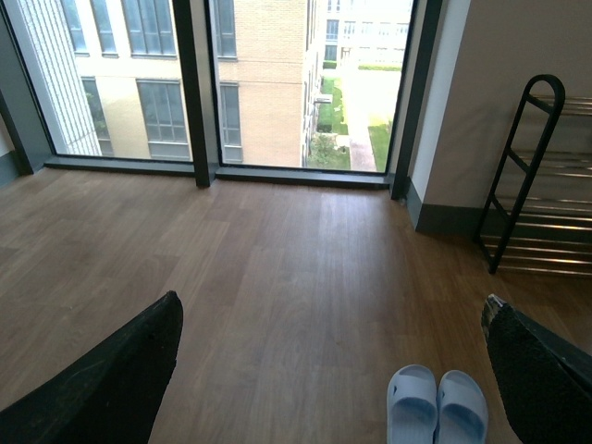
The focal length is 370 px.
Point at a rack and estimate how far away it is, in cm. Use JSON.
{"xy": [546, 227], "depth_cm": 9.9}
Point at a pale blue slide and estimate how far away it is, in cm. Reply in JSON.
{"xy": [412, 411], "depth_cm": 5.8}
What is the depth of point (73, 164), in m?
0.142
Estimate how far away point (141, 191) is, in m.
0.127
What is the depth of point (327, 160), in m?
0.157
